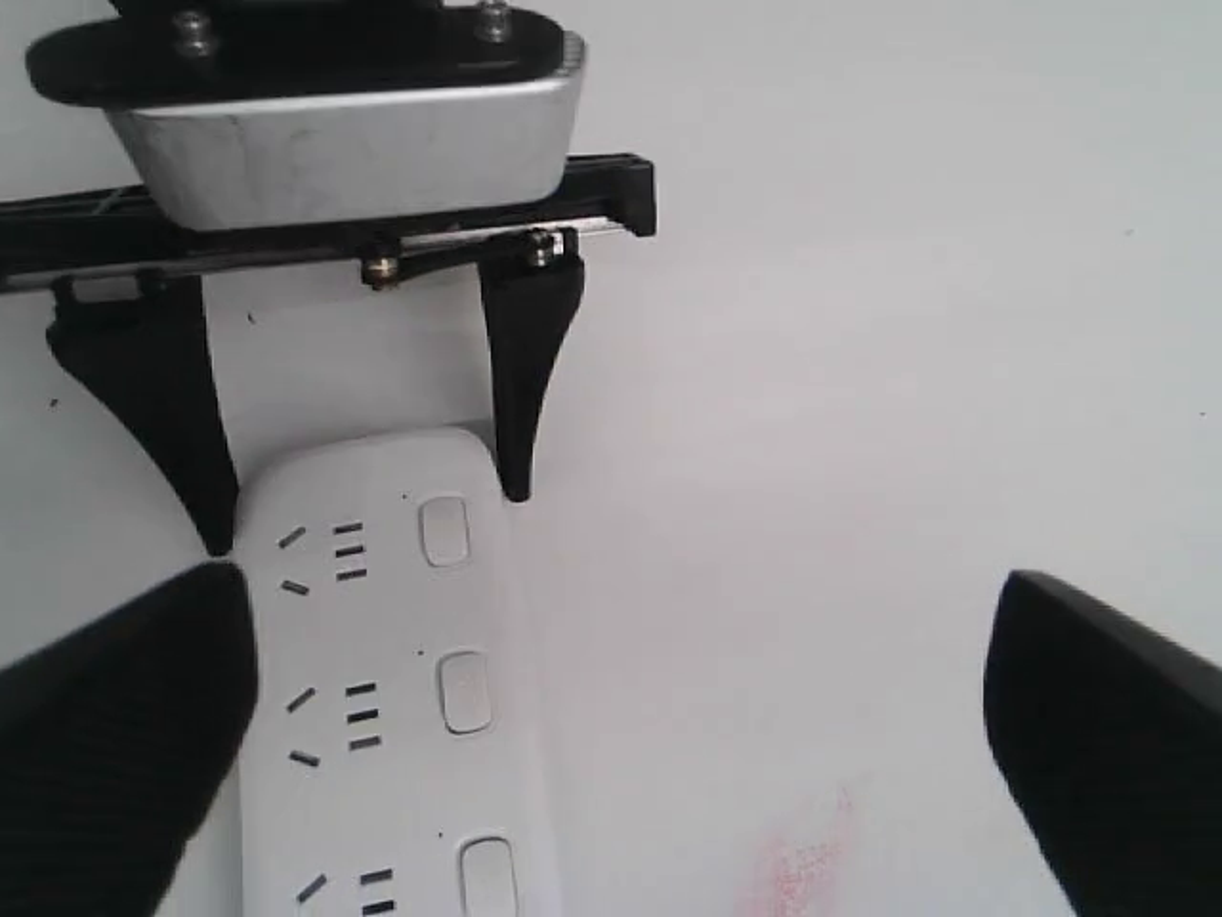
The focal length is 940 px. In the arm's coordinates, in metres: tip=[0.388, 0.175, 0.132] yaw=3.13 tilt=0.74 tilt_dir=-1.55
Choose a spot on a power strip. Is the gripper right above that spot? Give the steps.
Power strip: at (392, 782)
Going straight down, the gripper lands at: (619, 744)
Gap right in the picture: about -0.055 m
Gap up in the picture: about -0.010 m
Picture right, in the arm's axes = (cos(yaw), sin(yaw)) = (cos(3.13), sin(3.13)) = (-1.000, 0.012)
Picture up, in the arm's axes = (-sin(yaw), cos(yaw)) = (-0.012, -1.000)
Move = gap right * picture right + gap up * picture up = -0.055 * (-1.000, 0.012) + (-0.010) * (-0.012, -1.000) = (0.055, 0.009) m
Target = tip + move = (0.388, 0.175) + (0.055, 0.009) = (0.443, 0.184) m
Length of the move = sqrt(0.055^2 + 0.009^2) = 0.056 m
Lined up (within 0.02 m)? 0.056 >= 0.02, so no
